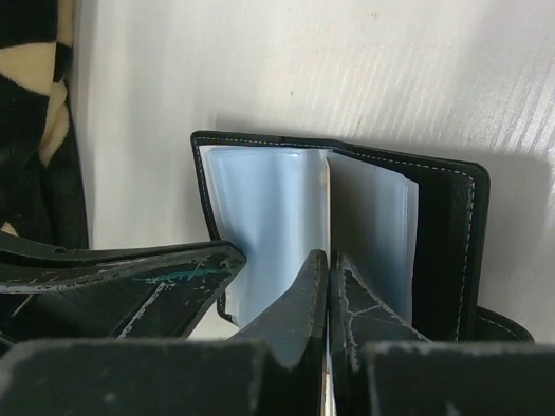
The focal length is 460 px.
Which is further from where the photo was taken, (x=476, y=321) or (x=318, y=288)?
(x=476, y=321)

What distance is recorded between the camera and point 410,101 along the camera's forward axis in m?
0.152

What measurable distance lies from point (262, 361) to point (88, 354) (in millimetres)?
13

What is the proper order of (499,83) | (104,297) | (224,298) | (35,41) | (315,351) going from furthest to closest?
(35,41)
(224,298)
(104,297)
(499,83)
(315,351)

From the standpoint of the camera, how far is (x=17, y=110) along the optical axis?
34.4 centimetres

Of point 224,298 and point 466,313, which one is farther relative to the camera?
point 224,298

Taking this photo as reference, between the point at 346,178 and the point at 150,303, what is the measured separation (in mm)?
105

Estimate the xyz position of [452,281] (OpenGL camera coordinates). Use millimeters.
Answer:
(57, -24, -142)

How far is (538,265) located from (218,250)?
0.447 feet

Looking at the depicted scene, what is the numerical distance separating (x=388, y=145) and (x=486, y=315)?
0.067m

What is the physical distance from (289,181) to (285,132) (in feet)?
0.082

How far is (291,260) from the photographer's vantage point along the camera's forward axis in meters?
0.198

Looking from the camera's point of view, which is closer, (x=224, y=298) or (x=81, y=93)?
(x=224, y=298)

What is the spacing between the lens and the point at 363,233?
0.547ft

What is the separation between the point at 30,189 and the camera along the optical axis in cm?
36.9

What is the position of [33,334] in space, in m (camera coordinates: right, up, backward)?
(-0.096, -0.050, -0.195)

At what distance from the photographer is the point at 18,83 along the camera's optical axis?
337 mm

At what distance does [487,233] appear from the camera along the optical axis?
0.137m

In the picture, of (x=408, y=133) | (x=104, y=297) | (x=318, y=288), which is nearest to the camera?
(x=318, y=288)

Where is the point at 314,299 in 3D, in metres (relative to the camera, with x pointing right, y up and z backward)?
(0.008, -0.020, -0.099)

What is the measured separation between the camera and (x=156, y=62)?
27.4cm

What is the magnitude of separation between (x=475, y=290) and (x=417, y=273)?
22 mm

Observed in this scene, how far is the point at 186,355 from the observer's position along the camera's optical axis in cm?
3.5
